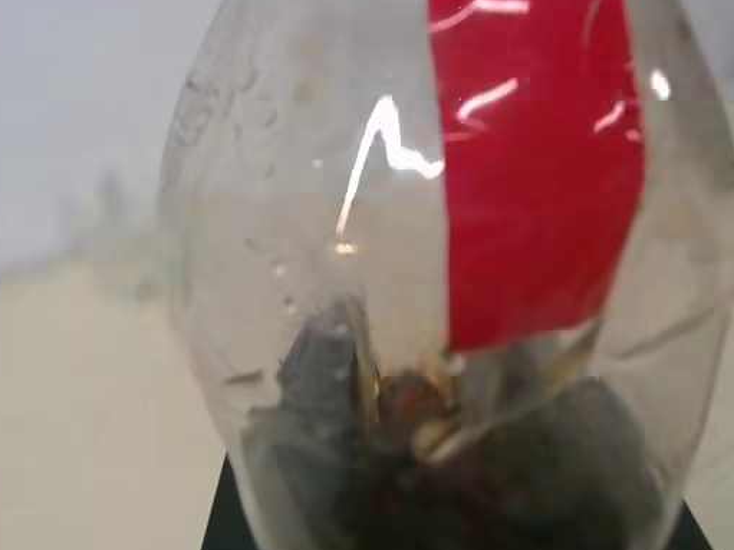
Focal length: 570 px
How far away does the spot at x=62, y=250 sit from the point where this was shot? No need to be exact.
Approximately 43 centimeters.
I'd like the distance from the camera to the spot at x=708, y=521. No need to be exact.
Its depth is about 21 centimeters.
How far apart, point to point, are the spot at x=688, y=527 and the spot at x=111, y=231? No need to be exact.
It comes to 45 centimeters.
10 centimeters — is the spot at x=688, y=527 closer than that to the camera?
yes
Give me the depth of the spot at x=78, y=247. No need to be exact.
I'd estimate 44 centimeters.
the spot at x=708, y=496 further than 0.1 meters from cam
yes
